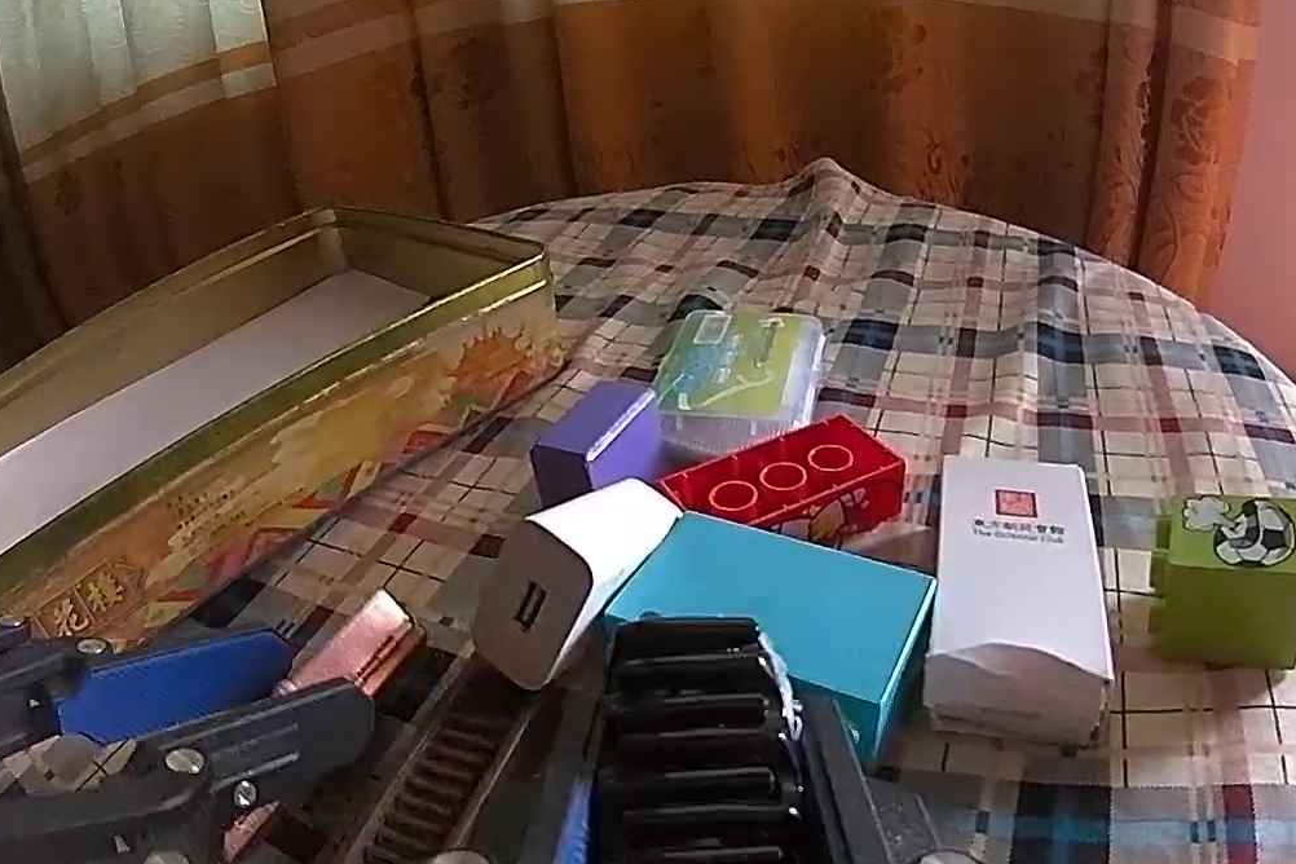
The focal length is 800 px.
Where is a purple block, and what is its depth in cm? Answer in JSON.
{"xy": [609, 437], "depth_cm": 21.2}
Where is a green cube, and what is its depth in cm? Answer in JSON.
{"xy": [1228, 560], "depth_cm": 15.5}
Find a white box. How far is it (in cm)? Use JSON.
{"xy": [1019, 630], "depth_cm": 15.8}
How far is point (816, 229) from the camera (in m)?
0.396
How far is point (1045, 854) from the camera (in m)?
0.139
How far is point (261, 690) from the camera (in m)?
0.160
